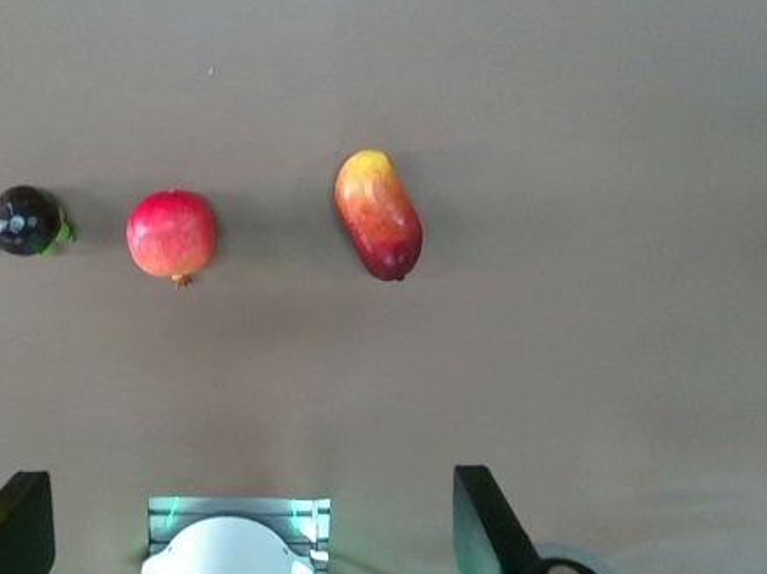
Query: How much distance separates the camera from the red fruit at [172, 229]? Answer in cm.
Result: Looks like 57.8 cm.
Query: I'd like to know the width of the red fruit at [172, 229]. Answer in cm.
Result: Somewhere near 7.5 cm.
